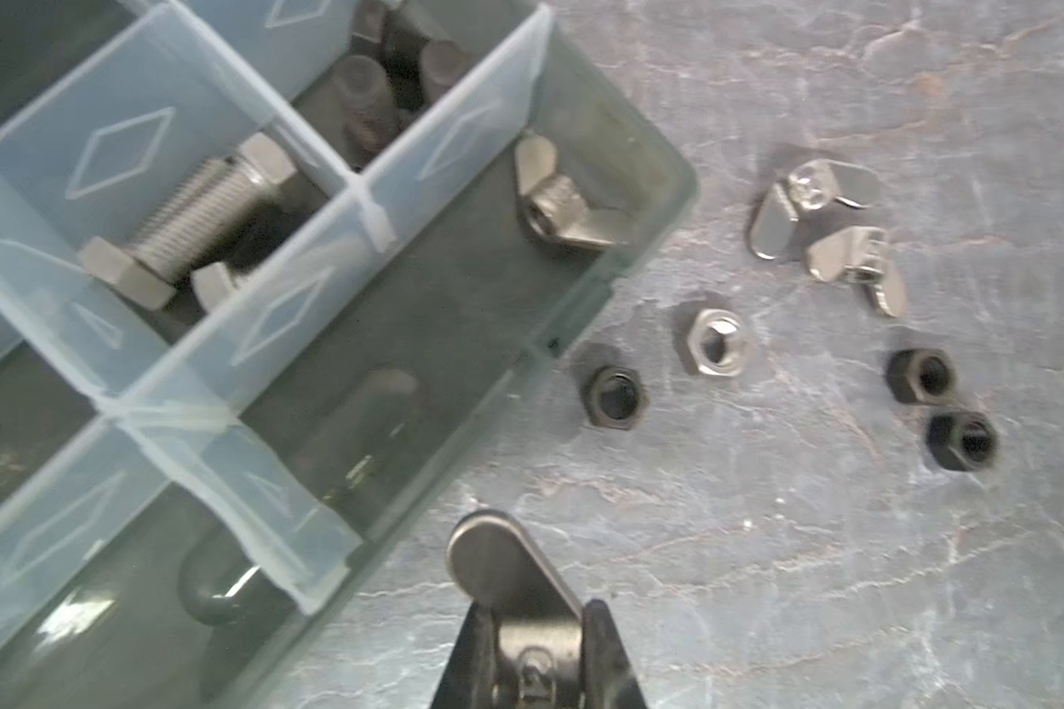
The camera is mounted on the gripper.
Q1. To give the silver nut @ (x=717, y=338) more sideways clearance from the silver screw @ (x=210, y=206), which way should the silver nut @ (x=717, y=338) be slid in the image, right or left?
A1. right

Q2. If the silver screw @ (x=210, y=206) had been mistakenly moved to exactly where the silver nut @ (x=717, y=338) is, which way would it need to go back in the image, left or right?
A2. left

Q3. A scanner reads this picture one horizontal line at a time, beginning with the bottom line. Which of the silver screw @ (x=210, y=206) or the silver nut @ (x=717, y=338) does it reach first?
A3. the silver nut

